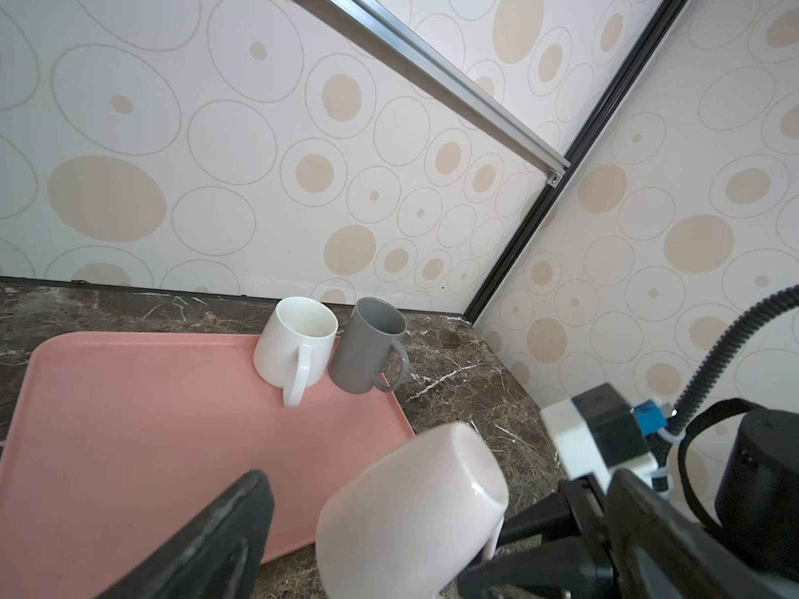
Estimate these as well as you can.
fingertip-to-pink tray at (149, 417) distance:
38cm
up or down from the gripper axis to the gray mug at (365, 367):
down
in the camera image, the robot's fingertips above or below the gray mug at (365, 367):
below
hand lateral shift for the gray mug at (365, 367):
left: 10cm
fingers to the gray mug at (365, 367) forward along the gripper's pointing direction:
32cm
